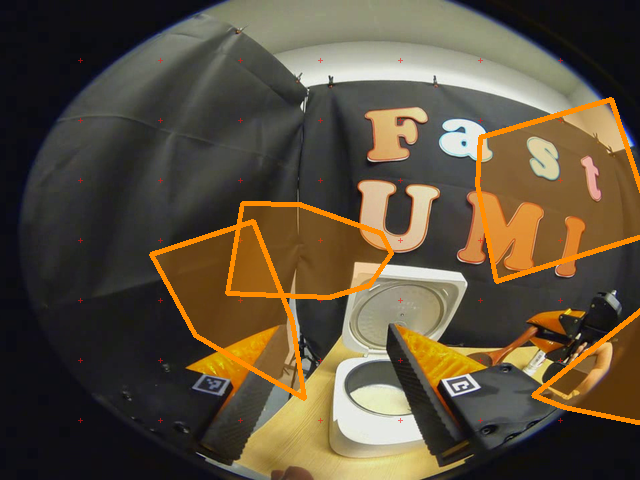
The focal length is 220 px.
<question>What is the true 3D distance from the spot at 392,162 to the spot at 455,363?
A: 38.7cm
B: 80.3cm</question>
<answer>B: 80.3cm</answer>
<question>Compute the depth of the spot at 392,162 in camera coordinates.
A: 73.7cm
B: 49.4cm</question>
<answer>A: 73.7cm</answer>
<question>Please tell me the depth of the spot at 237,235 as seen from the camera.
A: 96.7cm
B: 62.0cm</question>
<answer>B: 62.0cm</answer>
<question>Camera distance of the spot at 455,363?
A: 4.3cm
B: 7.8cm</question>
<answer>B: 7.8cm</answer>
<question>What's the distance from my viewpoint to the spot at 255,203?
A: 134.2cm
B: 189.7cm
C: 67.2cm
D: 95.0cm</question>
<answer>C: 67.2cm</answer>
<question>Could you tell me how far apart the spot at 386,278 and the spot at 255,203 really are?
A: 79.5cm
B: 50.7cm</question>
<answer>B: 50.7cm</answer>
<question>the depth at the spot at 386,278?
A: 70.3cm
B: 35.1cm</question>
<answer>B: 35.1cm</answer>
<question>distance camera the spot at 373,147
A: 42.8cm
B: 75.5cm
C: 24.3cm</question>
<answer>B: 75.5cm</answer>
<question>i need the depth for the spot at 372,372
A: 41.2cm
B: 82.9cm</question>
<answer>A: 41.2cm</answer>
